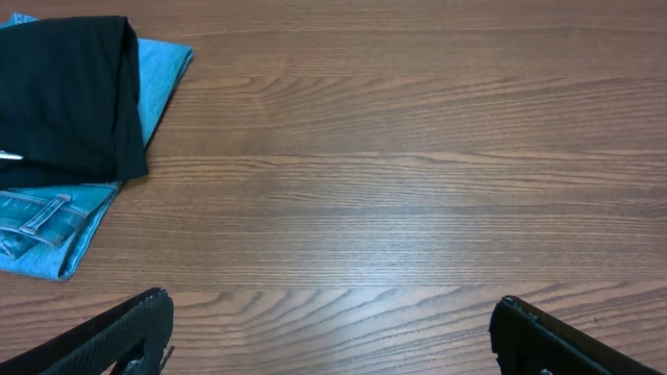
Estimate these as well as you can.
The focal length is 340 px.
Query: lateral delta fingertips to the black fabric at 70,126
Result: left by 11.0 inches
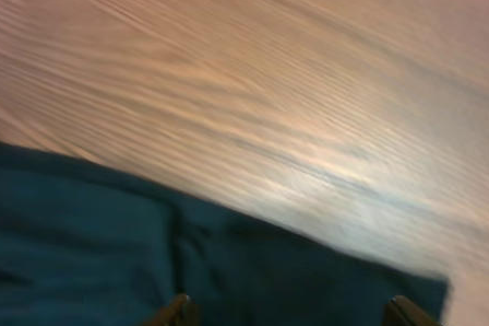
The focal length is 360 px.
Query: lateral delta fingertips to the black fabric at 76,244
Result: left by 7.4 inches
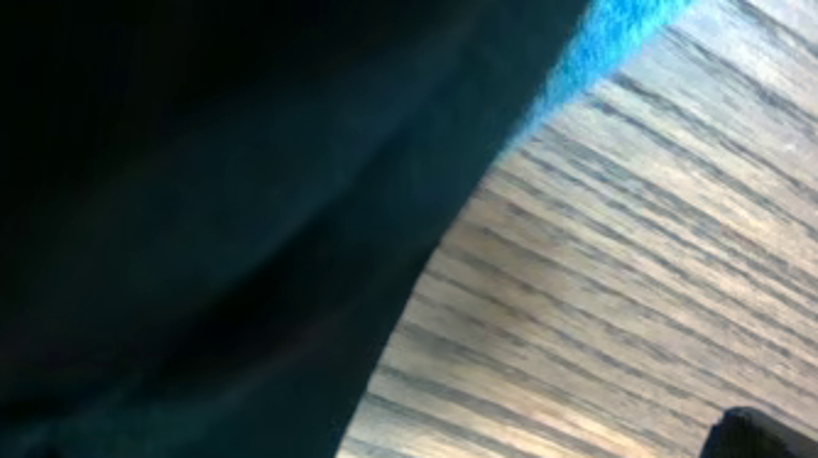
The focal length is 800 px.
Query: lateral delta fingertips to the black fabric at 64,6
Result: left by 1.3 inches
